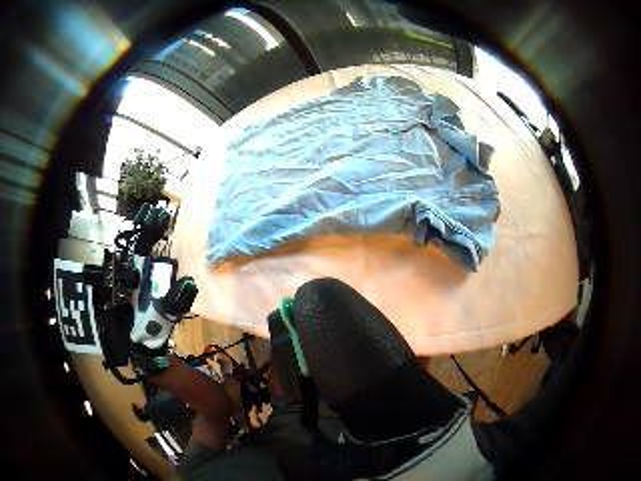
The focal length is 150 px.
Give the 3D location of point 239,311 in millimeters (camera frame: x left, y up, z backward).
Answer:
(113, -97, -225)

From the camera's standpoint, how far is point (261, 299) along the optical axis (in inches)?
8.30

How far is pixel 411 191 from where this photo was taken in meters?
0.148

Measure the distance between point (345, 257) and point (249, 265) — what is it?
14.7cm

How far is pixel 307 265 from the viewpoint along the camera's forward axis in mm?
191

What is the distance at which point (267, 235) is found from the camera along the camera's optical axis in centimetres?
21.3

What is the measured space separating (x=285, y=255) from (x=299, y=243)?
1.01 inches

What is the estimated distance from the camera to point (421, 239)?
142 mm

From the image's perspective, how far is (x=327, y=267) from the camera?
18.0 centimetres

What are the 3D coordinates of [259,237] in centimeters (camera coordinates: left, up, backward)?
(7.3, 2.0, -21.7)

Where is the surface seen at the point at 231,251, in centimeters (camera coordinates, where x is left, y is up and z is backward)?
(12.7, -0.1, -23.3)

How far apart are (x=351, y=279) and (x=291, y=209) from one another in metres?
0.120

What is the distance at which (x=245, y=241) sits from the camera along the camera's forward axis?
0.223 metres

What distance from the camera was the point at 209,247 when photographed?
280mm

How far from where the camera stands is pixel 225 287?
0.247 meters

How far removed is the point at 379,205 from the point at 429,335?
0.507 ft
